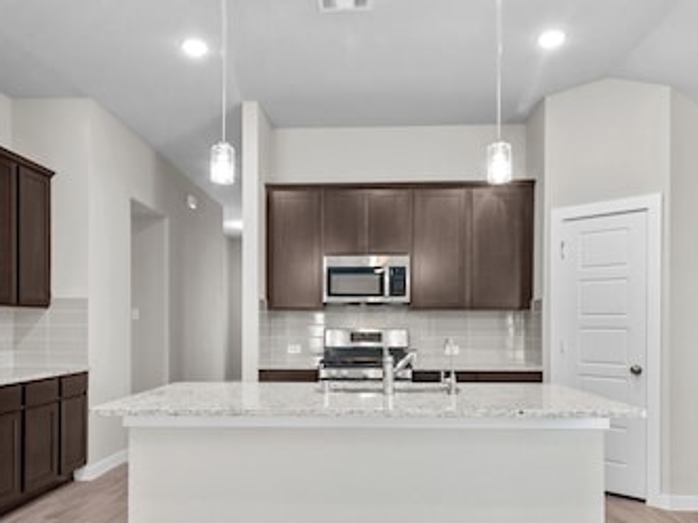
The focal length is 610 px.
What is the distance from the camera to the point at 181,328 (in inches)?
307

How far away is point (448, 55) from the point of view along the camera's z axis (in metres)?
4.30

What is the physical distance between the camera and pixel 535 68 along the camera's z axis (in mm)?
4509

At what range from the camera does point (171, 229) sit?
22.9ft

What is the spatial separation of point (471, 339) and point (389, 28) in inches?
106

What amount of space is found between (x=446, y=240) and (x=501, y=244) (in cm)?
46

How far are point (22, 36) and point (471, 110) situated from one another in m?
3.34

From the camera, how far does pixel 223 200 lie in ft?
30.8

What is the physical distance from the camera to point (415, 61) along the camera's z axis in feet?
14.4

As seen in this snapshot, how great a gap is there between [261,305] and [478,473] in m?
3.08

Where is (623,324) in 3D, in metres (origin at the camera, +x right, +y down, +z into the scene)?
(1.98, 0.47, 4.43)

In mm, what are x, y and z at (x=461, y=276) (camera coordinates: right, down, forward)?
(952, 144, 5243)

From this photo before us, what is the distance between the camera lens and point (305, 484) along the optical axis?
2.65 meters

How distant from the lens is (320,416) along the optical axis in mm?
2615

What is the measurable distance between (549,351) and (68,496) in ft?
12.4

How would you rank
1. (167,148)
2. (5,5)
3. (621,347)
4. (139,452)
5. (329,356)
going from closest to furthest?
(139,452) < (5,5) < (621,347) < (329,356) < (167,148)

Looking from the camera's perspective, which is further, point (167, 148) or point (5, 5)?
point (167, 148)

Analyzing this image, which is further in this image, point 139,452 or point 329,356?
point 329,356

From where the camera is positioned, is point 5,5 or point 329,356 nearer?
point 5,5

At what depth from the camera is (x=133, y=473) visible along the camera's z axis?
2.67 metres

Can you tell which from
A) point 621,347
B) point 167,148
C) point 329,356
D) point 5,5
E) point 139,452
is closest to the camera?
point 139,452

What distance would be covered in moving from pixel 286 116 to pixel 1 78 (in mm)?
2180

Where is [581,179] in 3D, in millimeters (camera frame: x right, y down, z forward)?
(1753, -597, 4765)
